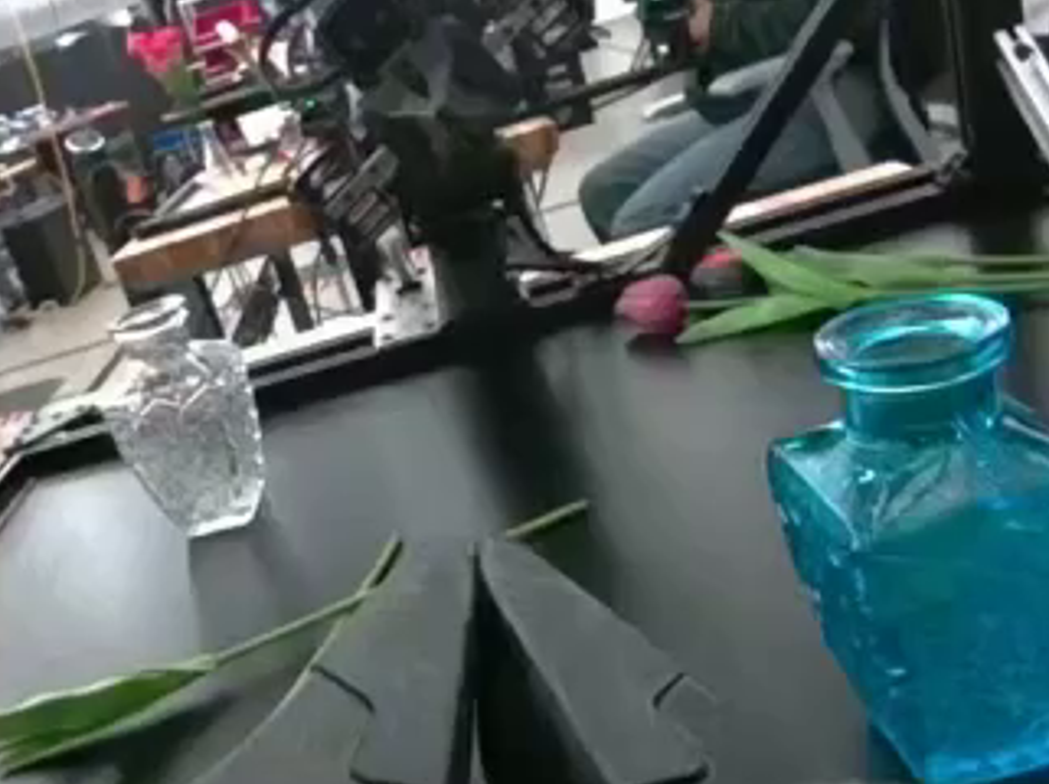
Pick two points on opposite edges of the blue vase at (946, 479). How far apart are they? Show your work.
Physical span ~ 13.3 cm
Endpoints: (889, 306), (1042, 764)
Apparent span = sqrt((1042 - 889)**2 + (764 - 306)**2) = 483 px
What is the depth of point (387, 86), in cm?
57.3
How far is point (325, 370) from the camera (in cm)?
77.3
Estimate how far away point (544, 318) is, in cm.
74.8
